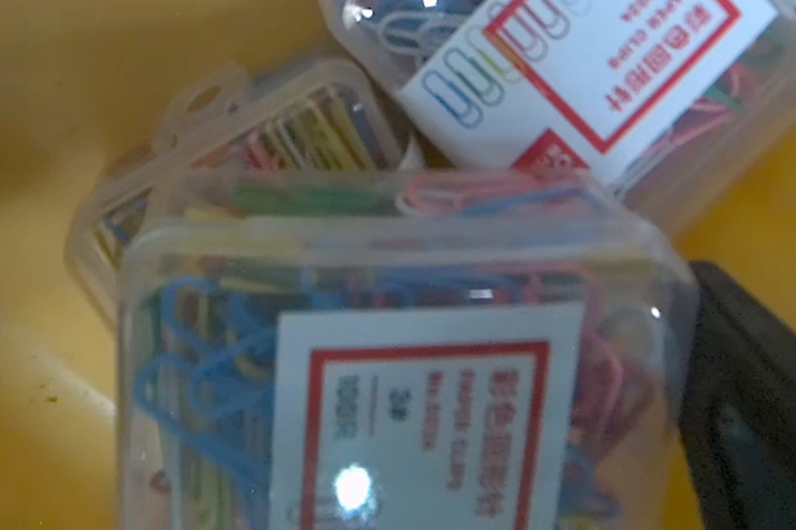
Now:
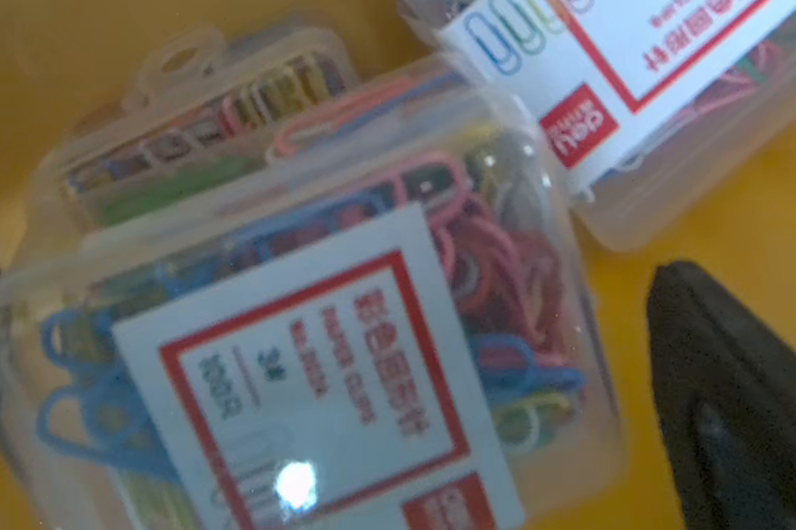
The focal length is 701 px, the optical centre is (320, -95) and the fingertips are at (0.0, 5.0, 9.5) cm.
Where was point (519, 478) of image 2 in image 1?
out of view
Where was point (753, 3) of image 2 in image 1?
[712, 36]
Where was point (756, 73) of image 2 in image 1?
[730, 100]
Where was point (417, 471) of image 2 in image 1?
out of view
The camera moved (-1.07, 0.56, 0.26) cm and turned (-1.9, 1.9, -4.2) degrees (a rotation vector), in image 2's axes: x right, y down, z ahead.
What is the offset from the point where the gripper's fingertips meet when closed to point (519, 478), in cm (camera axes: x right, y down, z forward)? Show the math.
Match in image 1: out of view, so can't triangulate
Estimated depth ≈ 8.0 cm
Right of the camera ≈ 2.3 cm
Down from the camera ≈ 6.1 cm
From the fingertips = (right, down, depth) − fingertips = (2.3, 6.1, 8.0) − (0.0, 5.0, 9.5) = (2.3, 1.1, -1.5) cm
If I closed now, would that point be between the fingertips? maybe
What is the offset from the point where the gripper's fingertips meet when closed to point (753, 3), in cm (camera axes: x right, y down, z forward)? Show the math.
Match in image 1: (712, 36)
Lens distortion: small
With the camera's turn undone = (712, 36) rotated by (1.9, -1.9, 4.2) degrees = (670, 37)
Parallax in x = 670 − 753 = -83 px
Pixels from centre = 670 − 320 = 350 px
Depth = (focal length × move right − pixels from centre × move ahead) ÷ parallax = (701 × (-1.07) − 350 × 0.26) ÷ (-83) = (-750.07 − 91) ÷ (-83) = -841.07 ÷ (-83) = 10.1 cm
Right of the camera = (x − centre x) × depth ÷ focal length = (753 − 320) × 10.1 ÷ 701 = 6.2 cm
Down from the camera = (y − centre y) × depth ÷ focal length = (3 − (-95)) × 10.1 ÷ 701 = 1.4 cm
From the fingertips = (right, down, depth) − fingertips = (6.2, 1.4, 10.1) − (0.0, 5.0, 9.5) = (6.2, -3.6, 0.6) cm
If I closed now, would that point be between the fingertips? no
